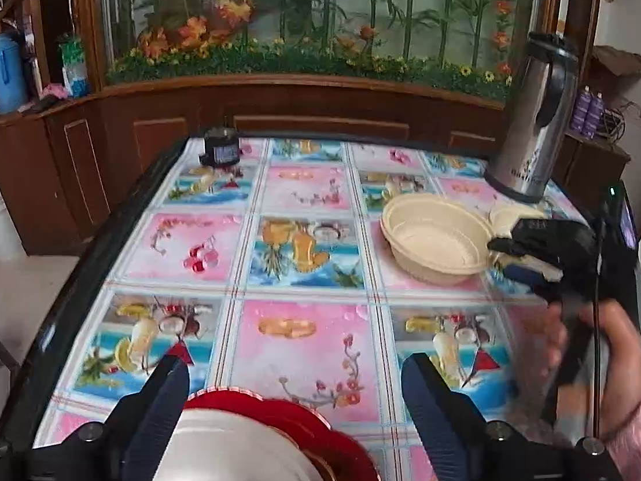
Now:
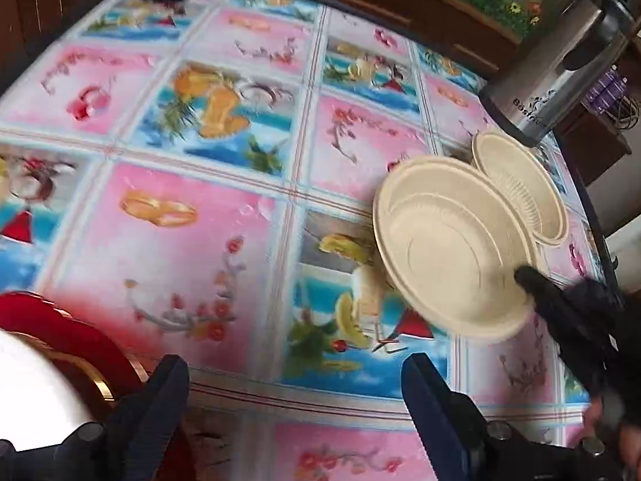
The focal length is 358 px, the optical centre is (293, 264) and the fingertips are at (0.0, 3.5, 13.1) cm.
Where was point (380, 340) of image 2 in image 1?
[464, 378]
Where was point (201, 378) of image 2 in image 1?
[351, 430]
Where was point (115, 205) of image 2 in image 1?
[254, 330]
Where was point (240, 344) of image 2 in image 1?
[371, 403]
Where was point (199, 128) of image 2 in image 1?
[295, 266]
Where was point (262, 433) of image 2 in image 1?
[401, 458]
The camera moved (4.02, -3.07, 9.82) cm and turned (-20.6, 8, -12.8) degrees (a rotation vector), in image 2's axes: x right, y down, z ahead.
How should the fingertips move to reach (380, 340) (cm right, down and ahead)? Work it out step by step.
In image 1: (464, 378)
Lens distortion: too large to triangulate
Depth by eye ≈ 23.5 cm
Right of the camera ≈ 5.9 cm
Down from the camera ≈ 5.1 cm
From the fingertips = (right, down, depth) - fingertips = (5.9, 5.1, 23.5) - (0.0, 3.5, 13.1) = (5.9, 1.6, 10.4) cm
Between the fingers? no
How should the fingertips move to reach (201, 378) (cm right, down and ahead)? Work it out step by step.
In image 1: (351, 430)
Lens distortion: too large to triangulate
Depth by eye ≈ 19.3 cm
Right of the camera ≈ -5.3 cm
Down from the camera ≈ 6.5 cm
From the fingertips = (right, down, depth) - fingertips = (-5.3, 6.5, 19.3) - (0.0, 3.5, 13.1) = (-5.3, 3.0, 6.2) cm
Between the fingers? no
